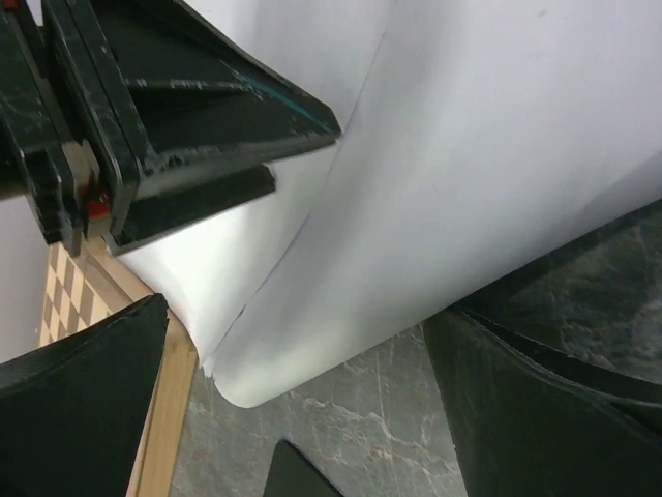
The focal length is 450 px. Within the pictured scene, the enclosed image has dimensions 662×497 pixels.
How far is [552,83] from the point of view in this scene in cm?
12.8

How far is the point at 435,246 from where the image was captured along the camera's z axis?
0.500 feet

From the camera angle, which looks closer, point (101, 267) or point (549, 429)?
point (549, 429)

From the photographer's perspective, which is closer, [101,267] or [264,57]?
[264,57]

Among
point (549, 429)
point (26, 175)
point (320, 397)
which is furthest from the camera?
point (320, 397)

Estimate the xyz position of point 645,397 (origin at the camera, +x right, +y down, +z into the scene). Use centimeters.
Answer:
(4.5, 2.1, 6.7)

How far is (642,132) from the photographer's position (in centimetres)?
11.4

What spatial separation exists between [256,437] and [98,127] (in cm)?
17.4

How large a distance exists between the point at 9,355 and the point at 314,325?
1.514 feet

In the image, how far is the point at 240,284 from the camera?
0.232 meters

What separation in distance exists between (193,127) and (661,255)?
127mm

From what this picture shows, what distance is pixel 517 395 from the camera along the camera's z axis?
89mm

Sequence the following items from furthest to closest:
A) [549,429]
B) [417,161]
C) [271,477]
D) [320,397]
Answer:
[271,477] > [320,397] > [417,161] > [549,429]

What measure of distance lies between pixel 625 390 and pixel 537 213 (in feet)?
0.224

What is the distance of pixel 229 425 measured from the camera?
0.240m

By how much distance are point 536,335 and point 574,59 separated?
0.252ft

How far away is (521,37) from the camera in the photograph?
13.6cm

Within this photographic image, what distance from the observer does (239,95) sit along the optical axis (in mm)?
142

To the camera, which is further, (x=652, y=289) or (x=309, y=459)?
(x=309, y=459)

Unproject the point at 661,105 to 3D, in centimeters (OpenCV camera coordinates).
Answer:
(7.8, -3.4, 11.1)

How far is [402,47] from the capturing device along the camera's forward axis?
16.5 cm

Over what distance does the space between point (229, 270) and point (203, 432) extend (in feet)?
0.331

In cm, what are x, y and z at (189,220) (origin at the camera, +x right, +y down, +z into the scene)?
(-6.2, -1.2, 19.2)
